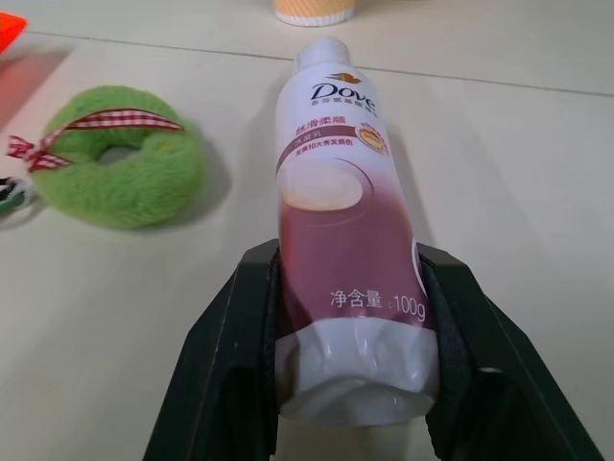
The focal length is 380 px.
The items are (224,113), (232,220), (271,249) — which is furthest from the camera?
(224,113)

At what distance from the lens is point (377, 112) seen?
4.80 inches

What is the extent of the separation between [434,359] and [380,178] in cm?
4.3

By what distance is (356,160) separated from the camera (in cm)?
9.6

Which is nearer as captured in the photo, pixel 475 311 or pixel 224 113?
pixel 475 311

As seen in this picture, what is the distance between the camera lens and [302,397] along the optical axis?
6.6cm

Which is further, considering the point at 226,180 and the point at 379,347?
the point at 226,180

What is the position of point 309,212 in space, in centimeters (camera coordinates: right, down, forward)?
(0.1, -0.4, 8.3)

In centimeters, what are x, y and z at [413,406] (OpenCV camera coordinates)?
(2.0, 3.1, 6.7)

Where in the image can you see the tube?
(339, 216)

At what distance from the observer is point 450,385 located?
0.208ft

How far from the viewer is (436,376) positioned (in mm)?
66

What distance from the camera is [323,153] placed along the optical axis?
9.9 centimetres

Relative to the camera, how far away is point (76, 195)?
0.127 meters

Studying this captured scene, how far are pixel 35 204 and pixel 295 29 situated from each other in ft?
0.604

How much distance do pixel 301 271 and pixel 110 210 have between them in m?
0.083

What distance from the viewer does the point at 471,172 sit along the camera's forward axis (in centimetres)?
14.4

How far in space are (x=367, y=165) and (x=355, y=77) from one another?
5.0cm
